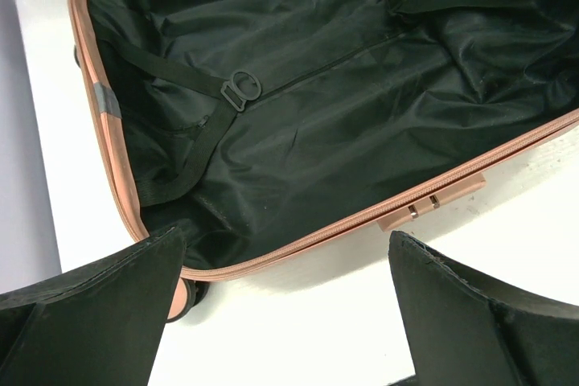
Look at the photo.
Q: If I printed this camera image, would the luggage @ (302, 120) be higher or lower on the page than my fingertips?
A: Higher.
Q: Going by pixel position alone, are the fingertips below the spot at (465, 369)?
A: No.
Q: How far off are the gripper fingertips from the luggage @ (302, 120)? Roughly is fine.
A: 0.24 m.
